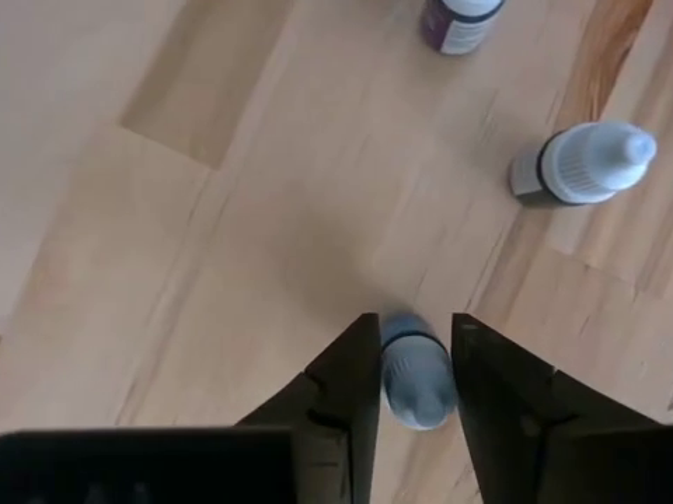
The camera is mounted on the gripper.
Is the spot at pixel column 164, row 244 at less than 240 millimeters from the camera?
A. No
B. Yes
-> B
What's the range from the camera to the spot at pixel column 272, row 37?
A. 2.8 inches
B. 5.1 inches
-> B
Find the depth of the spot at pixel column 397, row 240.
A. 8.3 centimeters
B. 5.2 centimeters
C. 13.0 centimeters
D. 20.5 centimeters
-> C
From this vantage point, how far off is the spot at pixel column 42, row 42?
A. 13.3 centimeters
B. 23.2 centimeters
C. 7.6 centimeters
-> A
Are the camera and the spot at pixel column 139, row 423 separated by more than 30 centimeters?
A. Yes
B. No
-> B
